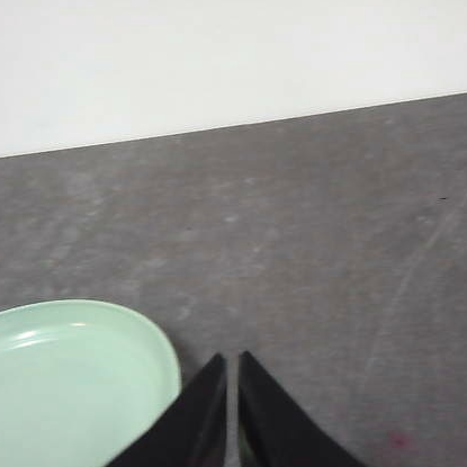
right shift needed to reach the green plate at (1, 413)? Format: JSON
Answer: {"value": false}
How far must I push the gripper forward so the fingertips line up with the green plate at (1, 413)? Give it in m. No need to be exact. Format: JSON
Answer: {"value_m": 0.14}
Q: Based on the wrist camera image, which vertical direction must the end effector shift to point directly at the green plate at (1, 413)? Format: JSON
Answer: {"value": "down"}
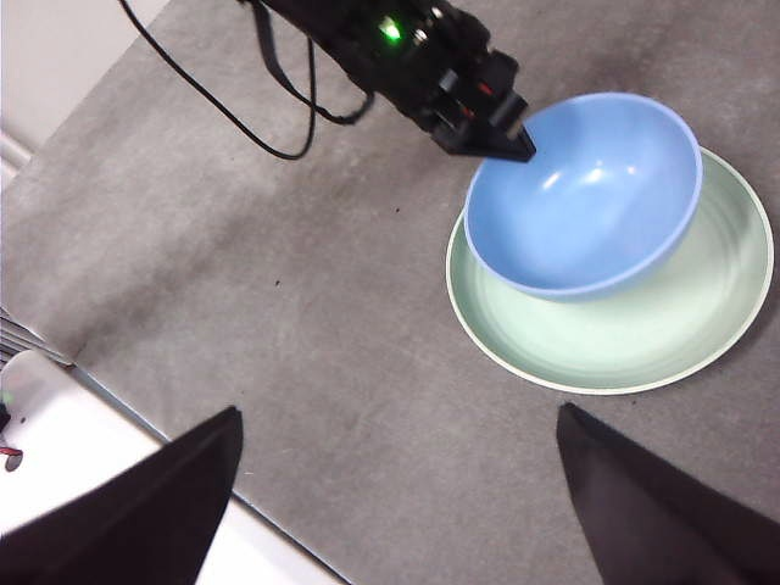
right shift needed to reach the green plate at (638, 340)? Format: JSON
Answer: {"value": true}
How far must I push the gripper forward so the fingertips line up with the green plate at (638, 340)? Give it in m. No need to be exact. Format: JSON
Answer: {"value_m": 0.20}
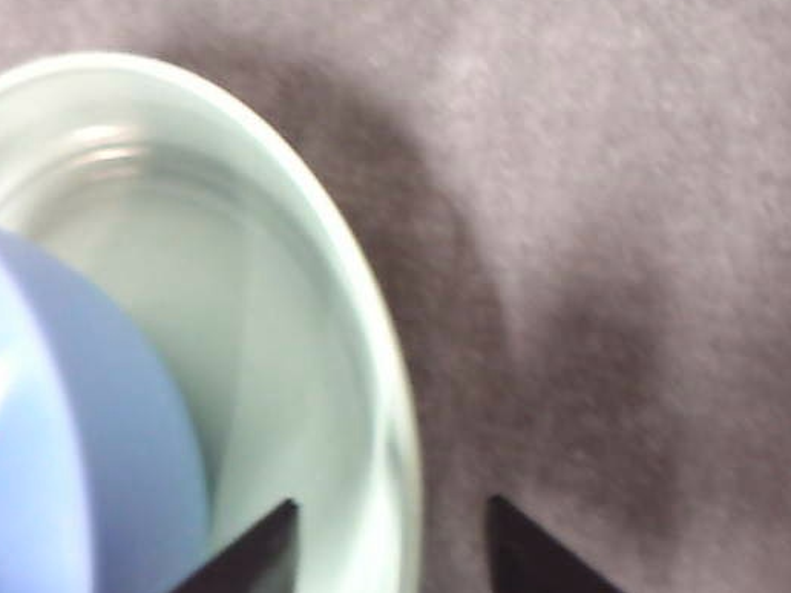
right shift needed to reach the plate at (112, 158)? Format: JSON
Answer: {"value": false}
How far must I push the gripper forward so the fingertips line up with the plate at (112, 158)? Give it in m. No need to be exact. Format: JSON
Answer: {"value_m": 0.08}
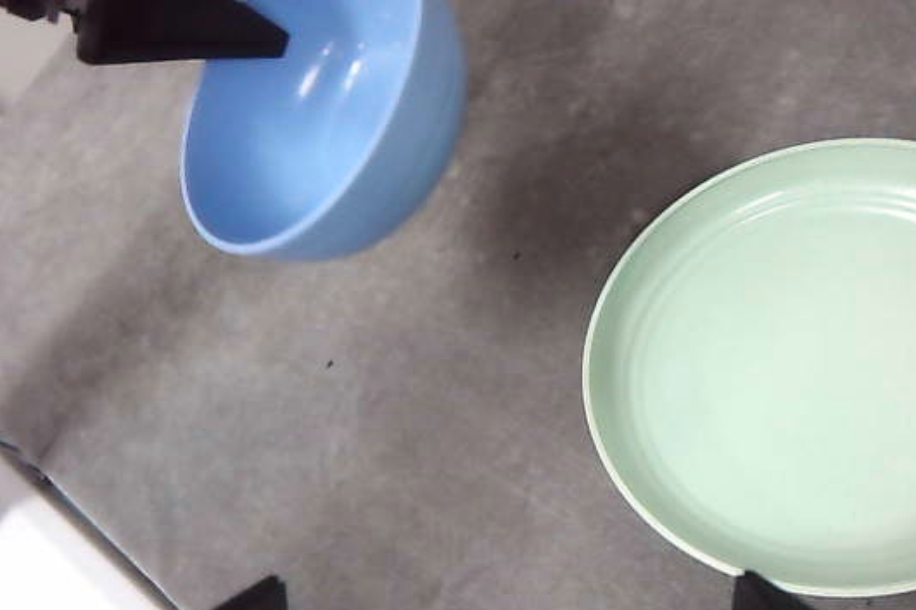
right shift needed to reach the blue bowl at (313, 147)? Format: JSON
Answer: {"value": false}
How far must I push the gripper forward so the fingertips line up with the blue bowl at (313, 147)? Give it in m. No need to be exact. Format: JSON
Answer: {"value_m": 0.25}
